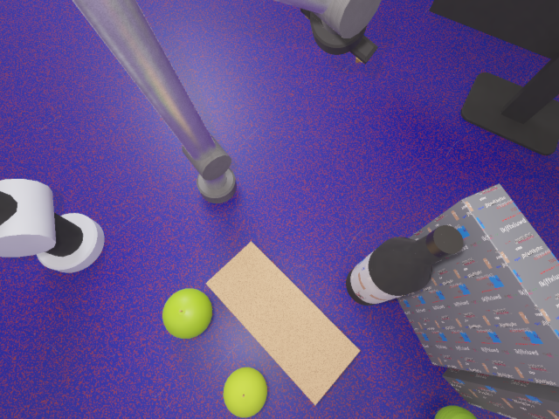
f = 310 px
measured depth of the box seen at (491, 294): 34.7 cm
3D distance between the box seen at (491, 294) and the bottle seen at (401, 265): 9.6 cm
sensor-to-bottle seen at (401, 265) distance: 38.4 cm
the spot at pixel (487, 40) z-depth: 84.7 cm
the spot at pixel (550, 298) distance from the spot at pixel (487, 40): 82.8 cm
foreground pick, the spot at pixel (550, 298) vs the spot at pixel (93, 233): The spot at pixel (550, 298)
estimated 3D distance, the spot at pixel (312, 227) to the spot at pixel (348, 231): 7.3 cm
